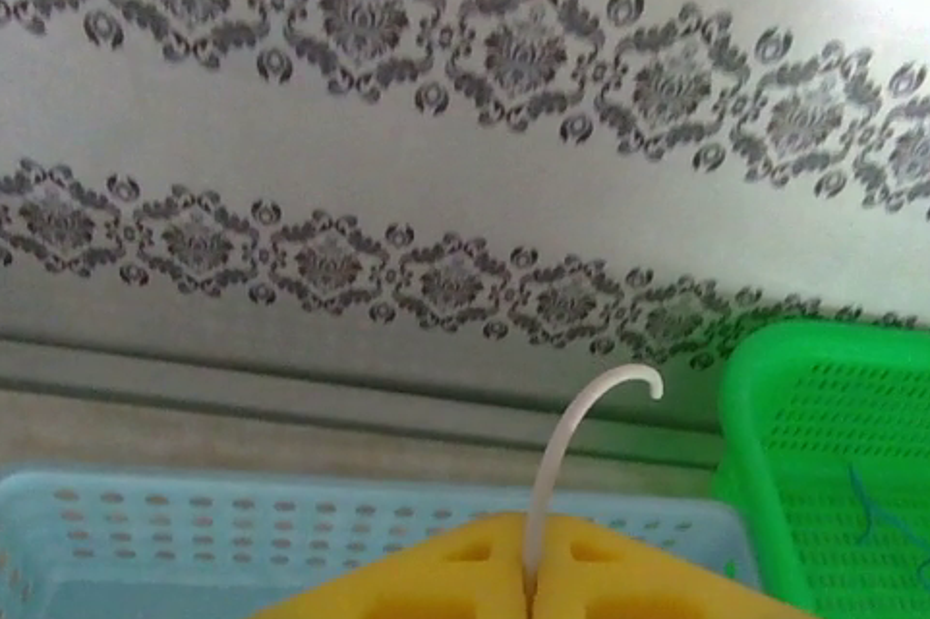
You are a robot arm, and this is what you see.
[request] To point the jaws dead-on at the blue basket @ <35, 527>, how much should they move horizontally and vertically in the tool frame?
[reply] 17.6 centimeters left, 12.6 centimeters down.
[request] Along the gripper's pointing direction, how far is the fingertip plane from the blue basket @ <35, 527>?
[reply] 13.1 centimeters.
